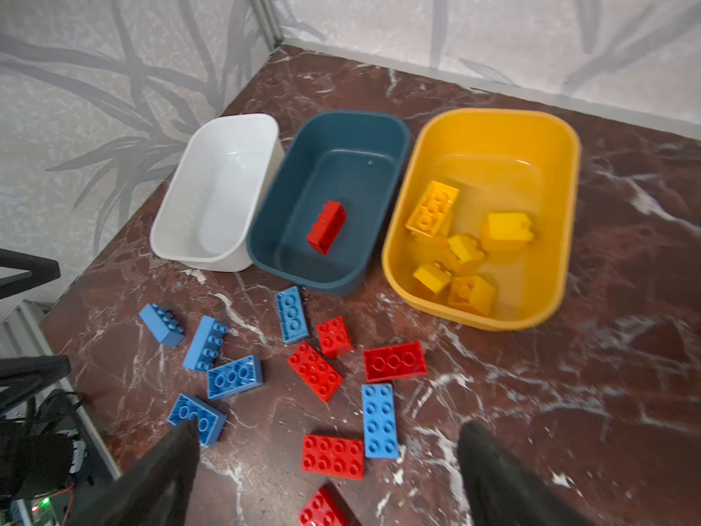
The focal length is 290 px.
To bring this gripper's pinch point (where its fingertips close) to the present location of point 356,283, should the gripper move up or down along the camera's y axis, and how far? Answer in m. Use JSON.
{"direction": "up", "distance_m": 0.028}

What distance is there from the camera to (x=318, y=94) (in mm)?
551

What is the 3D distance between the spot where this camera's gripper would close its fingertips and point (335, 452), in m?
0.244

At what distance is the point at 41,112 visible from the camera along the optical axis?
42.4cm

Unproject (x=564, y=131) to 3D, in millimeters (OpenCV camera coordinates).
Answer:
(229, -133, 344)

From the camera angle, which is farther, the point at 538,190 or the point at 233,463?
the point at 538,190

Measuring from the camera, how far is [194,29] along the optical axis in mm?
553

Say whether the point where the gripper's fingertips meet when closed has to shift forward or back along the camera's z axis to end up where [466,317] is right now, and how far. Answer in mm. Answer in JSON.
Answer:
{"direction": "forward", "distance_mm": 193}

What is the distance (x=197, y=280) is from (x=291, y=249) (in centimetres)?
15.8

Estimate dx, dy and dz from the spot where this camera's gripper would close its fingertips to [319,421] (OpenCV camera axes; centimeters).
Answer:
(-2.7, 11.8, 24.0)

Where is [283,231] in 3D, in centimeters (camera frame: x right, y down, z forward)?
(-10.1, -4.3, 43.3)

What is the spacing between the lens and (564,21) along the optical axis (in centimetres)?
40.3

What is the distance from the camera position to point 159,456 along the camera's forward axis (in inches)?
2.78

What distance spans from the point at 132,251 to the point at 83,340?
153mm

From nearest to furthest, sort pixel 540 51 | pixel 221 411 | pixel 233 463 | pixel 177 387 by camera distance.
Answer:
1. pixel 233 463
2. pixel 221 411
3. pixel 177 387
4. pixel 540 51

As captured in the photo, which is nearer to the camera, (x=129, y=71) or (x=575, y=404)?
(x=575, y=404)

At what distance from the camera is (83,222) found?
0.528 meters

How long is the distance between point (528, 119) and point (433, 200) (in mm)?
141

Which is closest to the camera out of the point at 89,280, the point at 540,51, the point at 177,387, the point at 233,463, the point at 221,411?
the point at 233,463

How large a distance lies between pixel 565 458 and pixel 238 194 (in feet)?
1.692

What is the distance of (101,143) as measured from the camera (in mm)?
505

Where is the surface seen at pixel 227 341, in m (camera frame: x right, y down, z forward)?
(-0.170, 0.101, 0.392)

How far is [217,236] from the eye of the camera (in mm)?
464

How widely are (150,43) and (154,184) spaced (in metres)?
0.244

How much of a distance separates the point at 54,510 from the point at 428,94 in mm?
759

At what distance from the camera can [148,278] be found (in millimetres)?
461

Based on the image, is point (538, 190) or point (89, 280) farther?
point (89, 280)
